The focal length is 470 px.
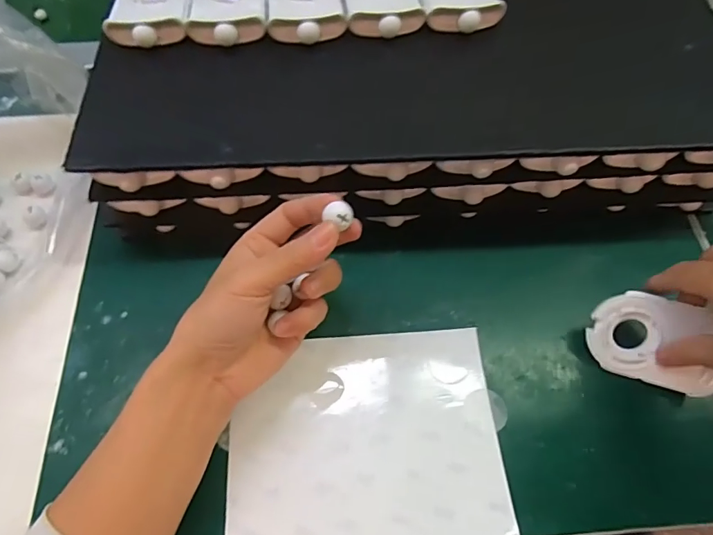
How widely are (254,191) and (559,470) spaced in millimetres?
280

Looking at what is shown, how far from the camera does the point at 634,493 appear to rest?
29.0 cm

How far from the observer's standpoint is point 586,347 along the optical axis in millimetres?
327

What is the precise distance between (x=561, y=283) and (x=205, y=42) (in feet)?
1.079

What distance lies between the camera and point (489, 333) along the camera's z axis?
33.9cm

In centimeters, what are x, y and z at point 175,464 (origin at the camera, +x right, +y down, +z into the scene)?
(-9.8, 10.7, 24.4)

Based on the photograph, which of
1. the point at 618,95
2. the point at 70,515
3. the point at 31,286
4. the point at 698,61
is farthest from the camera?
the point at 618,95

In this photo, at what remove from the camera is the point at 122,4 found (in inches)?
15.20

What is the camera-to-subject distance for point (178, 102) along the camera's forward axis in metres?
0.356

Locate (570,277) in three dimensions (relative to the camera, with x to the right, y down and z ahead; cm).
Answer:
(16.4, 0.8, 36.0)

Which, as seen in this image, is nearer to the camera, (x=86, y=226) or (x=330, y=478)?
(x=330, y=478)

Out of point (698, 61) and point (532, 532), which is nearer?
point (532, 532)

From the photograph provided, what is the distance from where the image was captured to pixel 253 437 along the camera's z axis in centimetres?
29.9

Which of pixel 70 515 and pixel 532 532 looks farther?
pixel 532 532

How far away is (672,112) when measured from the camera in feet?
1.357

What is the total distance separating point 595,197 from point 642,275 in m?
0.079

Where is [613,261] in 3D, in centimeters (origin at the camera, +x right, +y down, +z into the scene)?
(19.5, -0.4, 35.8)

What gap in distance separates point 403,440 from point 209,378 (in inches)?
5.20

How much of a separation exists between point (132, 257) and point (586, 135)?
0.437m

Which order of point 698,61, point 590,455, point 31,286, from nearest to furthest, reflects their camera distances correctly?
point 590,455, point 31,286, point 698,61

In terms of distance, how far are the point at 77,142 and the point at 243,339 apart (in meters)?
0.188

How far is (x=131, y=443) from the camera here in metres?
0.242

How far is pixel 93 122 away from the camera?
1.087 feet
